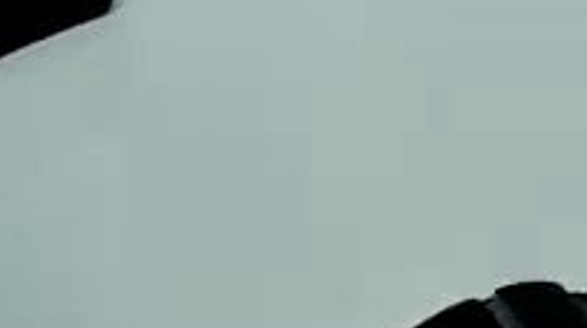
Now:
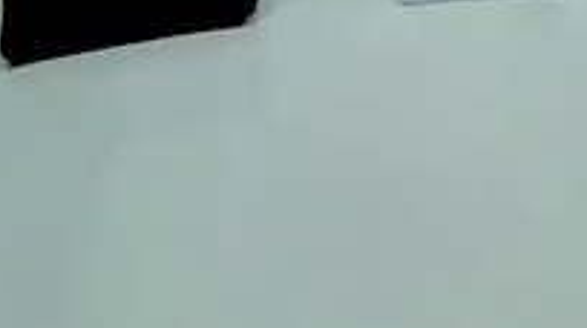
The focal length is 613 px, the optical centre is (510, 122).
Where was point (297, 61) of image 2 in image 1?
[174, 42]
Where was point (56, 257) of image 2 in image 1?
[16, 301]
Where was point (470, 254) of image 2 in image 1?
[395, 199]
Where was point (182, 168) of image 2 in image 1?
[103, 177]
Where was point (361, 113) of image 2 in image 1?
[252, 83]
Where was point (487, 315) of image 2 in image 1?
[428, 250]
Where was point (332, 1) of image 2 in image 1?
out of view
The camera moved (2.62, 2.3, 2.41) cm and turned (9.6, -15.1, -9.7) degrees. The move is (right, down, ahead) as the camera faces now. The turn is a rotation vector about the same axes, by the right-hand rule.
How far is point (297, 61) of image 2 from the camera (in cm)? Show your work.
Match in image 1: (174, 42)
Lens distortion: too large to triangulate
Depth by eye: about 37.9 cm
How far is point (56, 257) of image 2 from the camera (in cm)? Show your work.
Match in image 1: (16, 301)
Lens distortion: too large to triangulate
Depth by eye: about 21.5 cm
